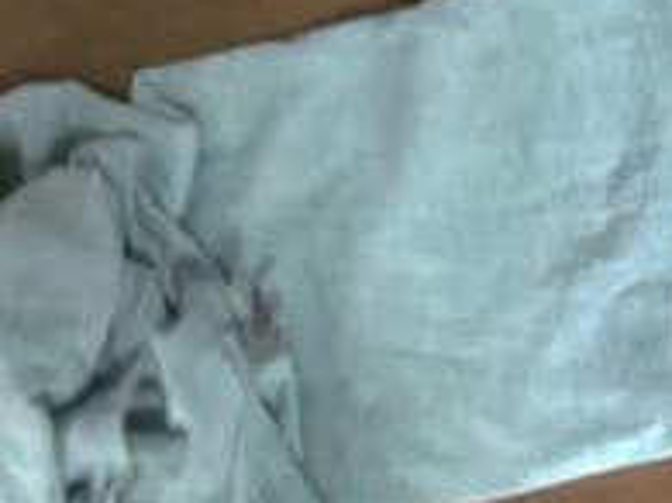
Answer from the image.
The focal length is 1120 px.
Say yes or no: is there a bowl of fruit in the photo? No, there is no bowl of fruit in the photo.
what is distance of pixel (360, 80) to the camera 16 inches.
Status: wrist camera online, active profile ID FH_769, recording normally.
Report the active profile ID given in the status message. The active profile ID is FH_769.
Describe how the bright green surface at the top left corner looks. The surface at the top left corner is brown rather than bright green, and it looks plain and smooth.
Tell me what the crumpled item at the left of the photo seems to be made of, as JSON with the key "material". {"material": "fabric"}
